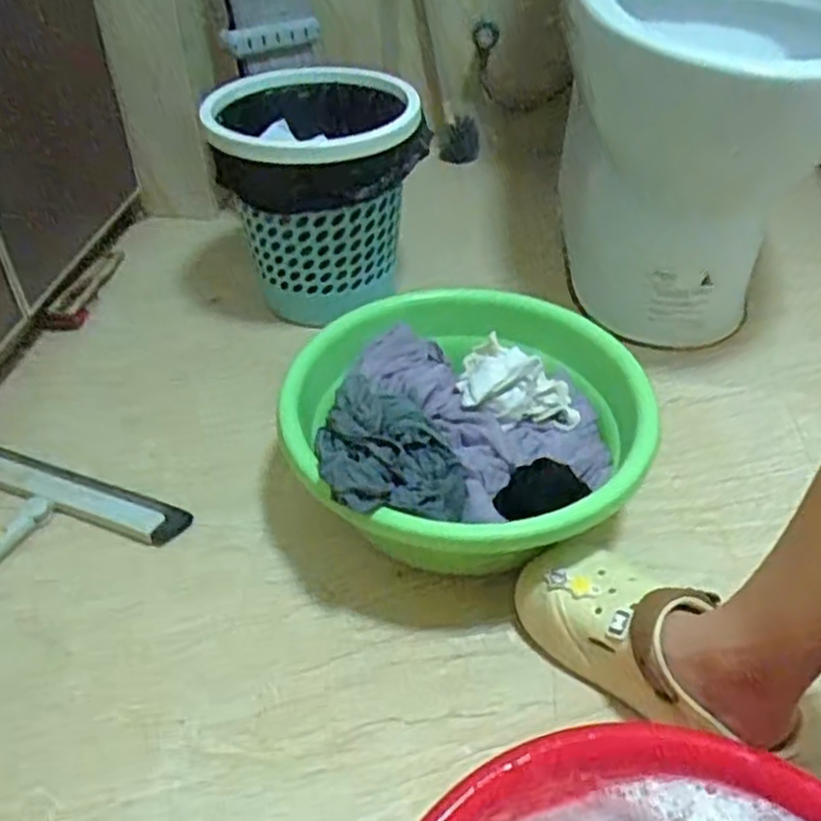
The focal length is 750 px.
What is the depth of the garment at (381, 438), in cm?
69.0
